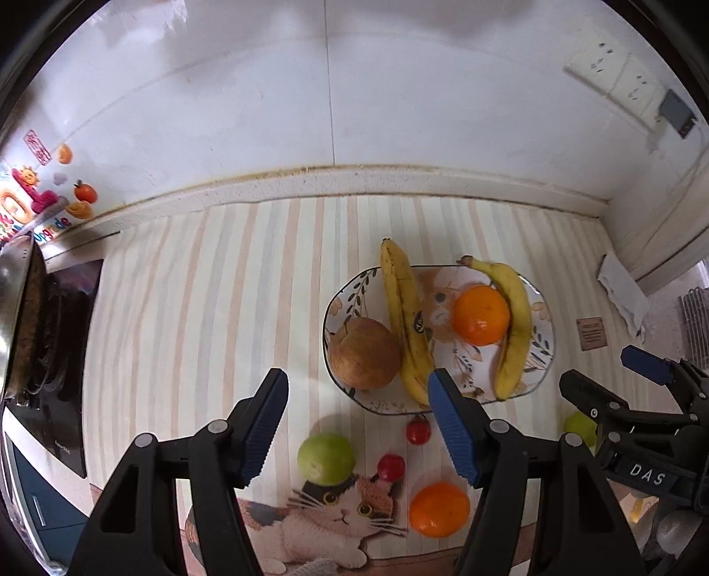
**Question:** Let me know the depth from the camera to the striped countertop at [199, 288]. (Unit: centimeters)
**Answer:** Roughly 32.1 cm.

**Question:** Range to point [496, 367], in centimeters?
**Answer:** Roughly 28.0 cm.

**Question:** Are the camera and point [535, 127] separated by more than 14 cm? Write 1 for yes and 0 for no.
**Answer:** 1

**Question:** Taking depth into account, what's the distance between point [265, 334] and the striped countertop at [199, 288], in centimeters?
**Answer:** Roughly 12.0 cm.

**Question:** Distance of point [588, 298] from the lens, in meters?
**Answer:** Roughly 0.322 m.

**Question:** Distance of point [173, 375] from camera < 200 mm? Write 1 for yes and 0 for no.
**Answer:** 0

